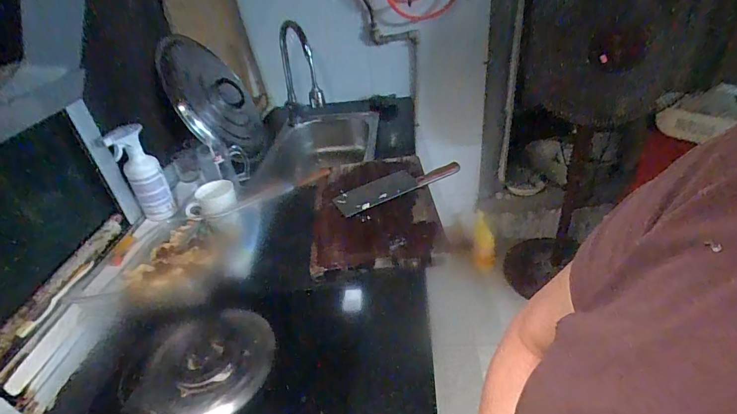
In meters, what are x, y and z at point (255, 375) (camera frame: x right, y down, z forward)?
(-0.181, 0.268, 0.623)

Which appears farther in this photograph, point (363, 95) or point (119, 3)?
point (363, 95)

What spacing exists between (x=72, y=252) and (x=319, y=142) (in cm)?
76.9

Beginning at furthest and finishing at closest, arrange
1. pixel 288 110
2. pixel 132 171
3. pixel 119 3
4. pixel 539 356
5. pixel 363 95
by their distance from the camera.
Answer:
pixel 363 95, pixel 288 110, pixel 132 171, pixel 119 3, pixel 539 356

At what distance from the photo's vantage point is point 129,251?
79.3 centimetres

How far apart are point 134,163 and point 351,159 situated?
2.508 feet

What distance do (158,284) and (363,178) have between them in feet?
1.72

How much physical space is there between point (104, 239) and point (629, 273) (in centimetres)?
91.6

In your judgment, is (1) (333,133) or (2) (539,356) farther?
(1) (333,133)

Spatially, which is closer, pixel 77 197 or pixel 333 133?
pixel 77 197

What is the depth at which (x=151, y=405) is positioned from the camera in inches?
21.37

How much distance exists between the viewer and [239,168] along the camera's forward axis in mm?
1025

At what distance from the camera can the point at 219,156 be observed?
0.96 metres

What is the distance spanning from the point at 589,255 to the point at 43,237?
0.87 meters

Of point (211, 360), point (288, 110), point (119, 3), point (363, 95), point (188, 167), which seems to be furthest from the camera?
point (363, 95)

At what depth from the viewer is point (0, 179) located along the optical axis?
2.124ft

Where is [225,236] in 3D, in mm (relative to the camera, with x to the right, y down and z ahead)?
(-305, 62, 832)

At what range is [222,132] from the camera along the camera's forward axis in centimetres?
104.5

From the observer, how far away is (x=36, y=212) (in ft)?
2.32

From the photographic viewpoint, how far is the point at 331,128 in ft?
4.31

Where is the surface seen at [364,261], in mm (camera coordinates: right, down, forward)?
(-8, 106, 761)

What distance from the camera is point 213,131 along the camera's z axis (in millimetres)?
1024

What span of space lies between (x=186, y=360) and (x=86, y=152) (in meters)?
0.47
